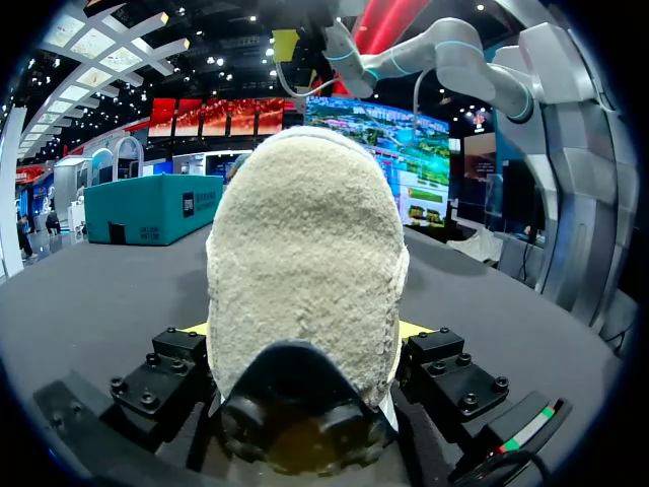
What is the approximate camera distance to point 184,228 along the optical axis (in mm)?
409

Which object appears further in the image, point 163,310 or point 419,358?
point 163,310

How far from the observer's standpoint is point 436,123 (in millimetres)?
2136

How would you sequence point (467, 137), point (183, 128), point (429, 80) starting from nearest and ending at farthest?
point (429, 80) → point (467, 137) → point (183, 128)

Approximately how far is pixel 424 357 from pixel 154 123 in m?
6.702

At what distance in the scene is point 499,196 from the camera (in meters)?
1.604

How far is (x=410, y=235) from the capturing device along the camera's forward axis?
1.711 feet

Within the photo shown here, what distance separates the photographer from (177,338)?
0.065 m

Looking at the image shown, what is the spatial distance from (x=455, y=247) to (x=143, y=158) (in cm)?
684.8

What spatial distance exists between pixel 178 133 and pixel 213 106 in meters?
1.142

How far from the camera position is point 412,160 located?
2.285m

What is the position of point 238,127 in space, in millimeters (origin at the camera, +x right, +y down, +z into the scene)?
(-1964, -2873, 4523)

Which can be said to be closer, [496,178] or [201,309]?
[201,309]

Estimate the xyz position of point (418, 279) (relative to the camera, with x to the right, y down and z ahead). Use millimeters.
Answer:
(133, 48, 260)

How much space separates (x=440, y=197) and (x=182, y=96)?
624.2 cm

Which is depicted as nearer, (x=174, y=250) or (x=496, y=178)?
(x=174, y=250)

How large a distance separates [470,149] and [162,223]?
5.616m

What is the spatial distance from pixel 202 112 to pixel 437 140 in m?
5.335

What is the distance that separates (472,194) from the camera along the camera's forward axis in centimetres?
392.0

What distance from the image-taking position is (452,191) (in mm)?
4416

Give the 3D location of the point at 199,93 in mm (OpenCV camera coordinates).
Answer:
(-3075, -3868, 3924)

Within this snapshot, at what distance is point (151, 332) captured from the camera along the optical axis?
0.125 m

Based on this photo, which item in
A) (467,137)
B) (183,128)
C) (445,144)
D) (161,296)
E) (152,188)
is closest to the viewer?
(161,296)
